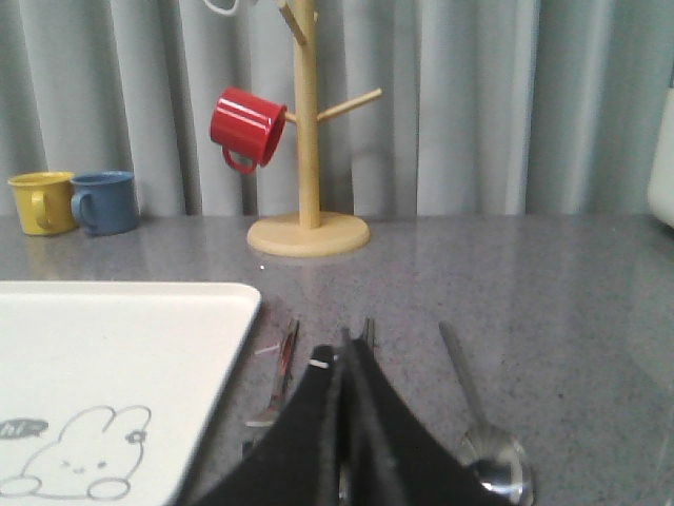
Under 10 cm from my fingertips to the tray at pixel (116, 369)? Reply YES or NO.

NO

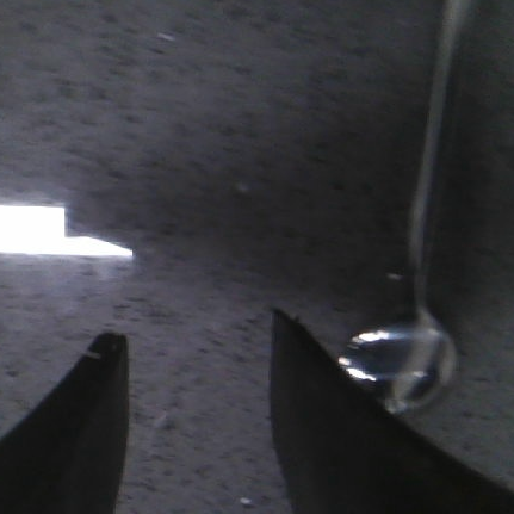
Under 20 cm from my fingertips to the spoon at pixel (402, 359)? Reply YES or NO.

YES

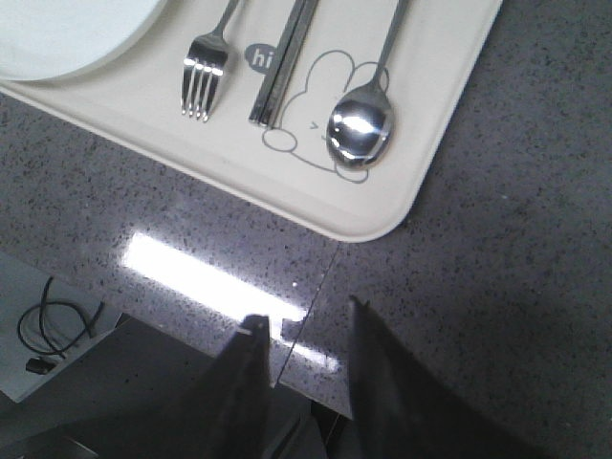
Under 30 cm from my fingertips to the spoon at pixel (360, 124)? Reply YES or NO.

YES

